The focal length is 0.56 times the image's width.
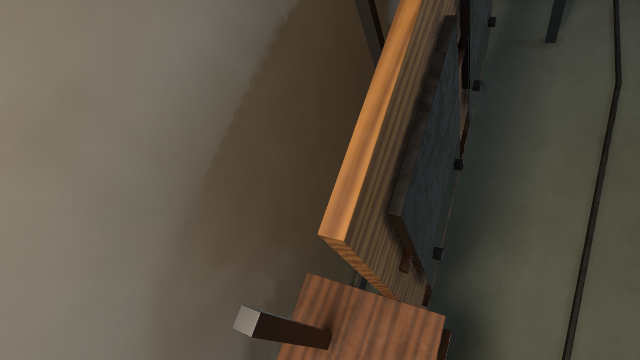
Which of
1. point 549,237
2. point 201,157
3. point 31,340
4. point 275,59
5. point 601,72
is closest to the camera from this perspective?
point 31,340

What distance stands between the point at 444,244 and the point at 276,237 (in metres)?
1.148

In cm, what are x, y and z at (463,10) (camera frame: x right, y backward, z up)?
(44.0, -112.7, 51.9)

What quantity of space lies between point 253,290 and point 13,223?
73.6 cm

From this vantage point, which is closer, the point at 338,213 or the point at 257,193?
the point at 338,213

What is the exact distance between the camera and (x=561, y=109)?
7.049 feet

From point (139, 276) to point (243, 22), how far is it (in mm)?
661

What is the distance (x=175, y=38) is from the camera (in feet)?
2.538

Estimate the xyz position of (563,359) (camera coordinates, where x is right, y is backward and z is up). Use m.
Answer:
(1.080, -1.632, -0.796)

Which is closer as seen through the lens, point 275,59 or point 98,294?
point 98,294

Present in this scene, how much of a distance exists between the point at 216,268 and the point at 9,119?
0.601m

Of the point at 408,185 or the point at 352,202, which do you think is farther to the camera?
the point at 408,185

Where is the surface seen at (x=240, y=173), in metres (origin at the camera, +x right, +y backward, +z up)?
(-0.224, -1.037, 0.018)

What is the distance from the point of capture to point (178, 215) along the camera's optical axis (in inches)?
33.85

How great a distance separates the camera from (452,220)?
6.817 feet

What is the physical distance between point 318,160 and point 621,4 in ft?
7.641

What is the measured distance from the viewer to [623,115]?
2017 millimetres

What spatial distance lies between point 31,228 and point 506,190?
2095mm

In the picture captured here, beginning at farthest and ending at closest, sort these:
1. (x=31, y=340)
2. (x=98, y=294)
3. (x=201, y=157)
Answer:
(x=201, y=157)
(x=98, y=294)
(x=31, y=340)

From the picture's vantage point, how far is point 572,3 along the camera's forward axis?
2441 mm

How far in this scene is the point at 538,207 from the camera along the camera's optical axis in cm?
195.6

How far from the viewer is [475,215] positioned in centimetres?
204.7

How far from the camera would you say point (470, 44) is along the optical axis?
49.04 inches
